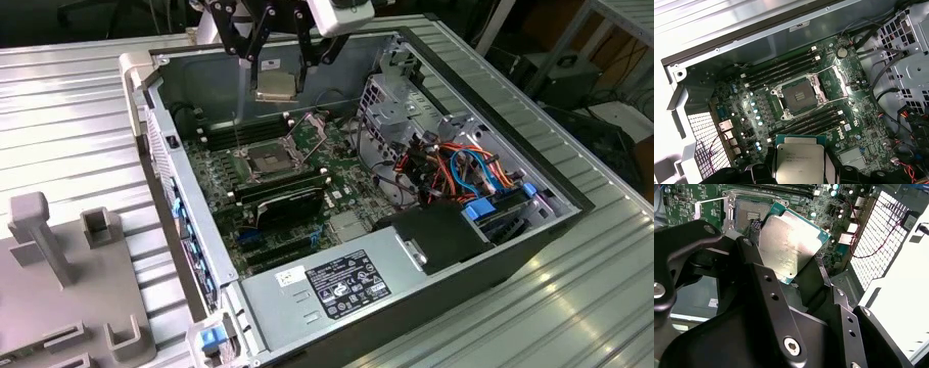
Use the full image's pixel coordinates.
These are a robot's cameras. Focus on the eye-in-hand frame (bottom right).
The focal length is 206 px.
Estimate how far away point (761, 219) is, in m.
0.326
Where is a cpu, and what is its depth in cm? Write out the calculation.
Pixel: (789, 248)
Opposite edges: (760, 228), (809, 260)
Size in pixels = √((809 - 760)² + (260 - 228)²) = 59 px
Actual size ≈ 4.4 cm
Depth = focal length · actual size / size in pixels = 206 · 4.4 / 59 = 15.4 cm
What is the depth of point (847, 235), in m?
0.309
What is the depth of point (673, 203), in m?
0.321
